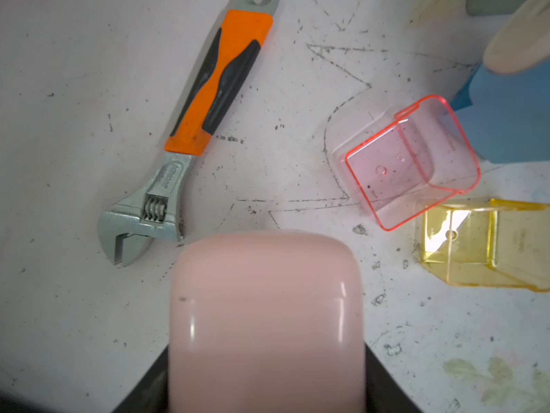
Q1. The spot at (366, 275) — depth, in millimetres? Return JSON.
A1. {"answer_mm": 172}

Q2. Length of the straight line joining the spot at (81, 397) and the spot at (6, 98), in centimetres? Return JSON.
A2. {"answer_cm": 21.7}

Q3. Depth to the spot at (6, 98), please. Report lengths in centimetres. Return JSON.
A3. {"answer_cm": 15.5}

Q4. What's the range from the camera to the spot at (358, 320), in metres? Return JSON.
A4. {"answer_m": 0.063}

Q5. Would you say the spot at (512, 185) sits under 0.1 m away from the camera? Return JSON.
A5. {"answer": false}

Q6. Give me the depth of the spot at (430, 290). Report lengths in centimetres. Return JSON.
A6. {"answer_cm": 17.4}

